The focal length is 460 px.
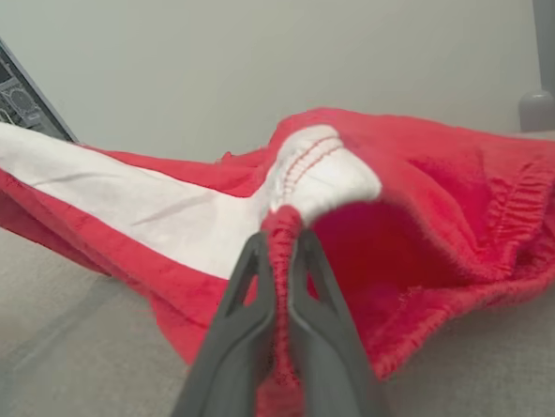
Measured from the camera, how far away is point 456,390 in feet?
0.591

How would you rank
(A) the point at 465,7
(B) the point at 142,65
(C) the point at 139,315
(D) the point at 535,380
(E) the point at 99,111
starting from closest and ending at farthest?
(D) the point at 535,380 → (C) the point at 139,315 → (A) the point at 465,7 → (B) the point at 142,65 → (E) the point at 99,111

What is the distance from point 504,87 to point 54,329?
0.484m

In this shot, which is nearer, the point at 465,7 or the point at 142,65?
the point at 465,7

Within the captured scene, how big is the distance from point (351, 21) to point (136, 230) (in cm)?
42.3

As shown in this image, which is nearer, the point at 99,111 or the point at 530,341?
the point at 530,341

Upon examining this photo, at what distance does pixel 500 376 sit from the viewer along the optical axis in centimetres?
17.8

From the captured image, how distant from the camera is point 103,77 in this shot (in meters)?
0.824

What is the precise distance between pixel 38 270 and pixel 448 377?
1.113ft

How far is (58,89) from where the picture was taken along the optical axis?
928 millimetres

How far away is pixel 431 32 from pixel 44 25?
683mm

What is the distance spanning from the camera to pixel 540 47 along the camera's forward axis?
447mm

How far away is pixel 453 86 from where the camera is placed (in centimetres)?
51.9

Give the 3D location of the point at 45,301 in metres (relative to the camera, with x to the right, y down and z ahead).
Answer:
(-0.172, 0.068, 0.346)

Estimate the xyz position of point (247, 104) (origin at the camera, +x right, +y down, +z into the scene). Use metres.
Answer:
(-0.047, -0.160, 0.699)

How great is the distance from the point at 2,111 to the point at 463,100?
1.258 metres

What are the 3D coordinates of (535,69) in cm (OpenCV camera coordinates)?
(26.8, -14.3, 46.4)

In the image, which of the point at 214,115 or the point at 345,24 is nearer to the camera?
the point at 345,24

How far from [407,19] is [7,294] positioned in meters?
0.471

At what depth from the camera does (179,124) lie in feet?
2.674

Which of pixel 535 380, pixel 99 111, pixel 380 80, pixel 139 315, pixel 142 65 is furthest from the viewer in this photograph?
pixel 99 111

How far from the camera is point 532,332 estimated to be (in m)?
0.187

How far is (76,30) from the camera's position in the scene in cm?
76.3
